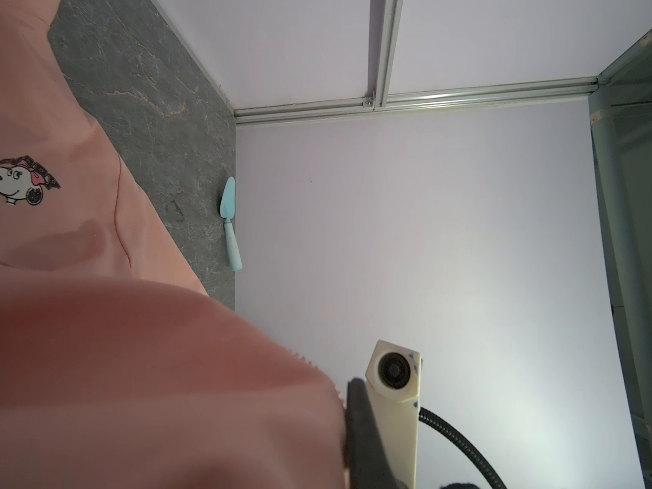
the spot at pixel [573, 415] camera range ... 643 mm
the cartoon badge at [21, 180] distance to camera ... 230 mm
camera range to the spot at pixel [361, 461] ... 61 mm
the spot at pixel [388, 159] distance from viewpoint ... 739 mm
